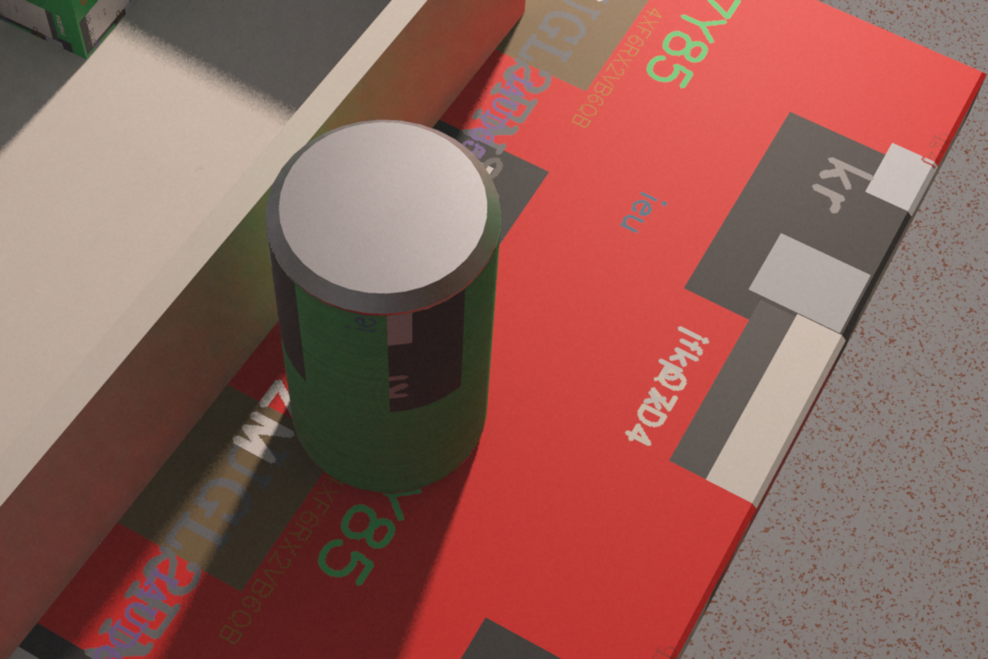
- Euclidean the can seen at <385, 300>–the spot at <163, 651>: 0.150 m
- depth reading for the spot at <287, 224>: 0.467 m
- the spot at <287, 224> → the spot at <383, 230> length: 0.026 m
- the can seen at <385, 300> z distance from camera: 0.457 m
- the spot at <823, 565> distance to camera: 1.307 m
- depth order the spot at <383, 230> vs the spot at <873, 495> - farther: the spot at <873, 495>
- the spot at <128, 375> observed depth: 0.505 m
